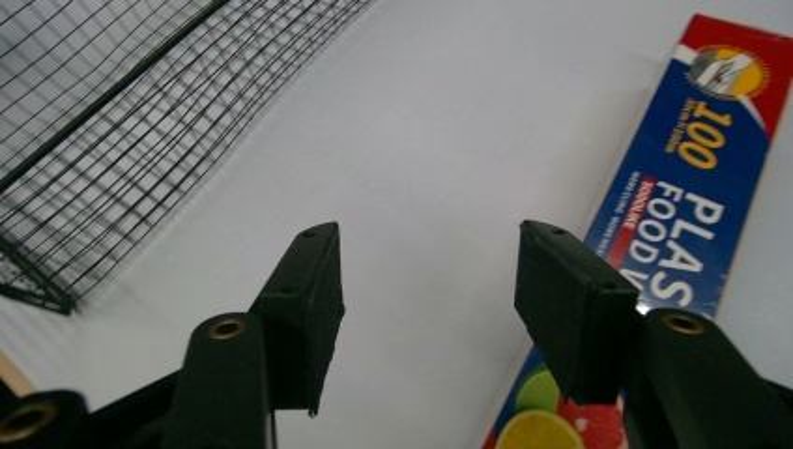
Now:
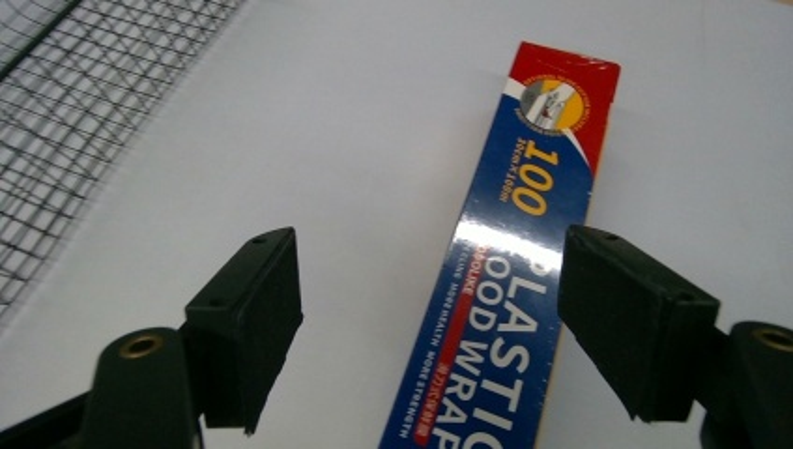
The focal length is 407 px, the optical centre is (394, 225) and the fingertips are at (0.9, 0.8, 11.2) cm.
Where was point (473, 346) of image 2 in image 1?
[633, 275]
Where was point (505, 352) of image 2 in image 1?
[667, 285]
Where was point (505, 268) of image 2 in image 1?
[669, 211]
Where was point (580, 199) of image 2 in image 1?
[755, 159]
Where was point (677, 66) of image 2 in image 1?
out of view
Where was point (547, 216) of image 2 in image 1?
[717, 169]
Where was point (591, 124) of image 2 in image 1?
[770, 93]
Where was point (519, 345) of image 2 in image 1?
[681, 281]
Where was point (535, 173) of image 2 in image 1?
[706, 131]
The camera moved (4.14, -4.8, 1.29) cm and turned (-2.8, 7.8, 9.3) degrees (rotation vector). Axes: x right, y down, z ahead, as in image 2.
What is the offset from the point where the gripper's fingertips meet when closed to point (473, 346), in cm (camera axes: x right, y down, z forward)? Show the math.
Match in image 1: (633, 275)
Lens distortion: small
Corrected for the turn = (633, 275) rotated by (2.8, -7.8, -9.3) degrees = (566, 220)
Shift in y = 220 - 346 = -126 px
Pixels from centre = 220 - 225 = -5 px
Depth = (focal length * move down - pixels from centre * move ahead) / shift = (407 * (-4.8) - (-5) * 1.29) / (-126) = (-1953.6 - (-6.45)) / (-126) = -1947.15 / (-126) = 15.5 cm
Right of the camera = (x - centre x) * depth / focal length = (473 - 394) * 15.5 / 407 = 3.0 cm
Down from the camera = (y - centre y) * depth / focal length = (346 - 225) * 15.5 / 407 = 4.6 cm
From the fingertips = (right, down, depth) - fingertips = (3.0, 4.6, 15.5) - (0.9, 0.8, 11.2) = (2.1, 3.8, 4.3) cm
Is that point where the fingertips would close? no
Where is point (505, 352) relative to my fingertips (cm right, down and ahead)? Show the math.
Match in image 1: (667, 285)
Lens distortion: small
Corrected for the turn = (667, 285) rotated by (2.8, -7.8, -9.3) degrees = (596, 224)
Shift in y = 224 - 352 = -128 px
Pixels from centre = 224 - 225 = -1 px
Depth = (focal length * move down - pixels from centre * move ahead) / shift = (407 * (-4.8) - (-1) * 1.29) / (-128) = (-1953.6 - (-1.29)) / (-128) = -1952.31 / (-128) = 15.3 cm
Right of the camera = (x - centre x) * depth / focal length = (505 - 394) * 15.3 / 407 = 4.2 cm
Down from the camera = (y - centre y) * depth / focal length = (352 - 225) * 15.3 / 407 = 4.8 cm
From the fingertips = (right, down, depth) - fingertips = (4.2, 4.8, 15.3) - (0.9, 0.8, 11.2) = (3.3, 4.0, 4.1) cm
Is that point where the fingertips would close? no
